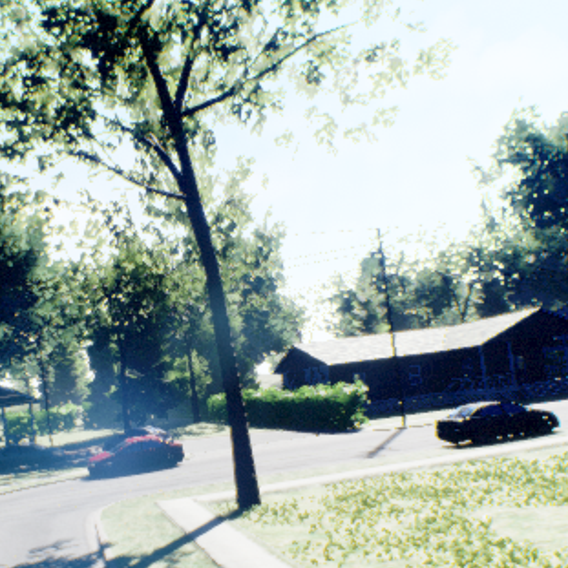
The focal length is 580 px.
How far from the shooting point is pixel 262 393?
5139 cm

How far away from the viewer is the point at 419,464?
2116 centimetres

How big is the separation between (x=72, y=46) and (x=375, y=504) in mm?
15465

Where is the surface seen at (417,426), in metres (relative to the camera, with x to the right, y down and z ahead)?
(7.46, 8.49, 35.03)

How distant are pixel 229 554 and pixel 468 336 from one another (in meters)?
42.2

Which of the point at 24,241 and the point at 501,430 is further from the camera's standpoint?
the point at 24,241

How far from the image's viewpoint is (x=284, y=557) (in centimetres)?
1121

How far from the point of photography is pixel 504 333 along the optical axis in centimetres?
4866

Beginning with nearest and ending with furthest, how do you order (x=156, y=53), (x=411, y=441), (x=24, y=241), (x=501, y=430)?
(x=156, y=53)
(x=501, y=430)
(x=411, y=441)
(x=24, y=241)

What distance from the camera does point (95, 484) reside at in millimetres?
24305

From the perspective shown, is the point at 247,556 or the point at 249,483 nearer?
the point at 247,556

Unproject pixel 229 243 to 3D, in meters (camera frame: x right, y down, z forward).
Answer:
(-2.07, -1.29, 21.08)

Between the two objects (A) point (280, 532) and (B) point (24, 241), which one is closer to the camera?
(A) point (280, 532)

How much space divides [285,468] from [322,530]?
10.6 meters

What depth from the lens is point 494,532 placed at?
476 inches

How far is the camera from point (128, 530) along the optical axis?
47.8ft

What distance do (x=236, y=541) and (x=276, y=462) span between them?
43.6 feet

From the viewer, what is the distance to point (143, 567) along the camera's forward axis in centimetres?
1119

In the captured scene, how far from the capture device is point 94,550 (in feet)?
43.3

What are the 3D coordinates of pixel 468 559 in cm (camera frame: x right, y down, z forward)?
(325, 500, 1064)

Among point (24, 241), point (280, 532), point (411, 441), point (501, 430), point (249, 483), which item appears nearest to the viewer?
point (280, 532)

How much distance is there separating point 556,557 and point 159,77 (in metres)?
14.3

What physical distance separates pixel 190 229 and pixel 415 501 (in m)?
11.0
